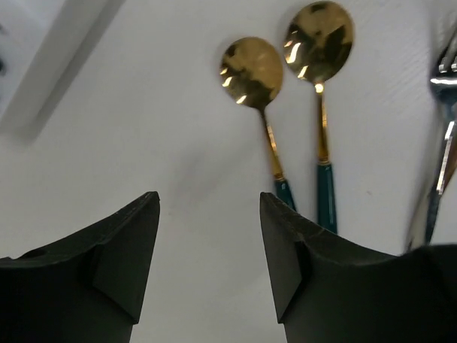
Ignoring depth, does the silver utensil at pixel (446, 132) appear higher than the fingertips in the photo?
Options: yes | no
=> yes
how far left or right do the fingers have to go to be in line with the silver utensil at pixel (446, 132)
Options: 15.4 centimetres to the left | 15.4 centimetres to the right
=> 15.4 centimetres to the right
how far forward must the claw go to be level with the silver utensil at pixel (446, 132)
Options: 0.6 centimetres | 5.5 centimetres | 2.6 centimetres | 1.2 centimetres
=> 5.5 centimetres
